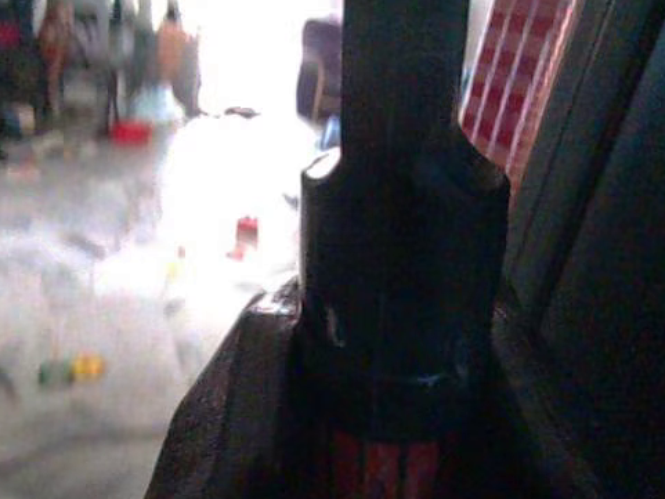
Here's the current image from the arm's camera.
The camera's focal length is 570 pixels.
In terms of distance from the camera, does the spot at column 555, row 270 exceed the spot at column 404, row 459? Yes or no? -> yes
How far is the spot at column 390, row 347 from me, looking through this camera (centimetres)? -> about 6.3 cm
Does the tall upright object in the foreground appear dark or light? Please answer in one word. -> Dark
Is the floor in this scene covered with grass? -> No, it is not.
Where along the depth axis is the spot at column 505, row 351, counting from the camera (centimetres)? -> about 6.9 cm
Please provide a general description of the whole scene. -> A dark, upright object with a wider lower section fills the center of the foreground, with a reddish striped area near its base. Behind it is a pale, blurred floor with several small colorful items scattered on it, lit by a very bright area at the back. A red and white patterned surface is visible at the upper right, beside a dark area along the right edge.
